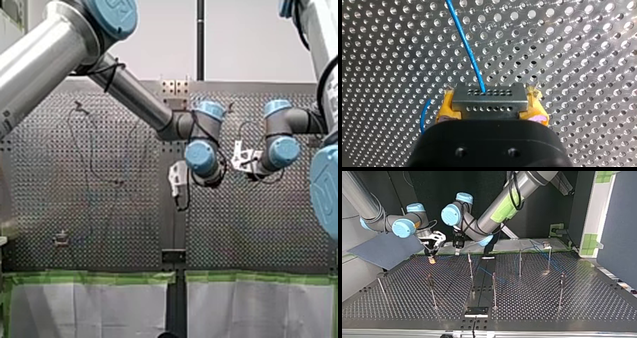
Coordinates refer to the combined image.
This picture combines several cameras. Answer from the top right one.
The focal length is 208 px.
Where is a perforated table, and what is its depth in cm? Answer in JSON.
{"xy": [567, 52], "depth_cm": 24.9}
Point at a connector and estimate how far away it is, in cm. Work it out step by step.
Pixel: (488, 94)
Edges: (452, 100), (527, 100)
Apparent size = 527 - 452 = 75 px
Real size ≈ 4.3 cm
Distance from the camera = focal length * real size / apparent size = 208 * 4.3 / 75 = 11.9 cm
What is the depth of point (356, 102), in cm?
38.0
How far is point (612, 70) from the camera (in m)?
0.248
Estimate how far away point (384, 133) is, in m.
0.403
